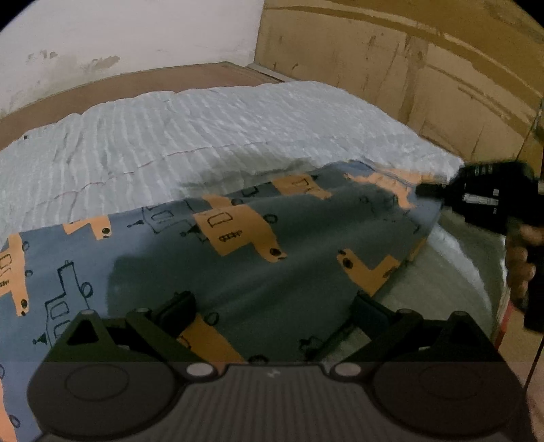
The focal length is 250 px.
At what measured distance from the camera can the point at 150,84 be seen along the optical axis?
68.4cm

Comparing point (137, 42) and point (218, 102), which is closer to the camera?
point (218, 102)

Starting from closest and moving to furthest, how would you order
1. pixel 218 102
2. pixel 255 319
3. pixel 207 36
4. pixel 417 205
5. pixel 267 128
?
pixel 255 319
pixel 417 205
pixel 267 128
pixel 218 102
pixel 207 36

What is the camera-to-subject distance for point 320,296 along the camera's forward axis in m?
0.15

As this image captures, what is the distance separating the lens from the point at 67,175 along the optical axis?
0.22m

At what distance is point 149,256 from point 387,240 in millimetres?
183

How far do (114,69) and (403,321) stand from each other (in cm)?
134.8

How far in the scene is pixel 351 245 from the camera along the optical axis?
18.6 centimetres

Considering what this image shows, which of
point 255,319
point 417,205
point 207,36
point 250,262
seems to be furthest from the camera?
point 207,36

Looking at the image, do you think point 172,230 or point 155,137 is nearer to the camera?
point 172,230

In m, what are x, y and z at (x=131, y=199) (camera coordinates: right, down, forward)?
(-0.138, -0.033, 0.211)

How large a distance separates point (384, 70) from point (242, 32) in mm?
849

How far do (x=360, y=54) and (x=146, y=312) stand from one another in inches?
37.27

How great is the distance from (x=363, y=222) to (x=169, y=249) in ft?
0.51

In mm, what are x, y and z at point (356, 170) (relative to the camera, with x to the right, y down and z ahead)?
(96, -76, 285)

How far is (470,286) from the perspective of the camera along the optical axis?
0.18 m

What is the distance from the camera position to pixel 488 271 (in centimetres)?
20.2

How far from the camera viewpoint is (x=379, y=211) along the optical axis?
0.730 feet

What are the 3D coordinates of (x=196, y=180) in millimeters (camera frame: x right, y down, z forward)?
(-80, -54, 240)

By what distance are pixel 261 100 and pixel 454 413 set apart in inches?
20.24

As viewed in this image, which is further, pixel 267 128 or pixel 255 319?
pixel 267 128

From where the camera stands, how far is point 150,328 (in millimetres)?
78

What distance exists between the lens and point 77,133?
0.29 m
